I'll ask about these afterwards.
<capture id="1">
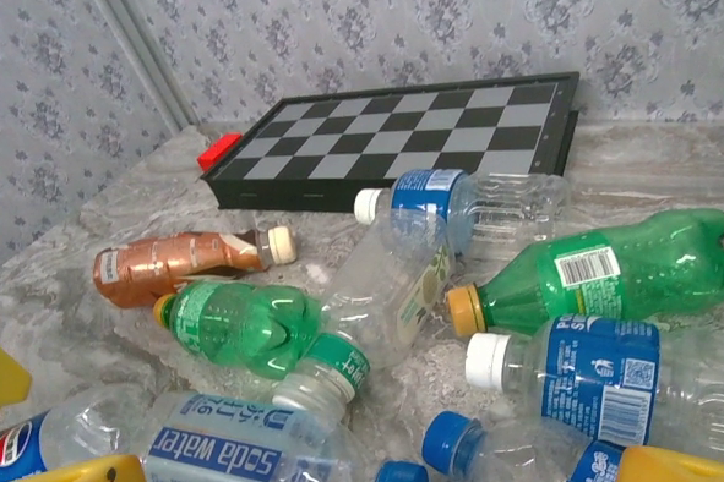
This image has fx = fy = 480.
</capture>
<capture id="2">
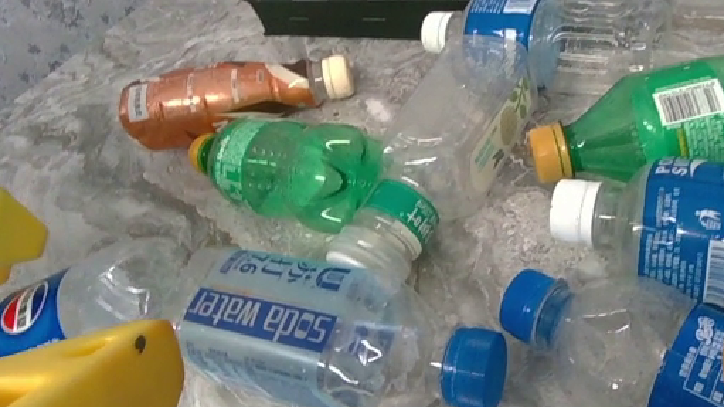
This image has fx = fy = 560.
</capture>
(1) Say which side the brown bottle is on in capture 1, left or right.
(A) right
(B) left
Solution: B
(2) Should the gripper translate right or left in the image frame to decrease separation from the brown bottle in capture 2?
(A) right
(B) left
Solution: B
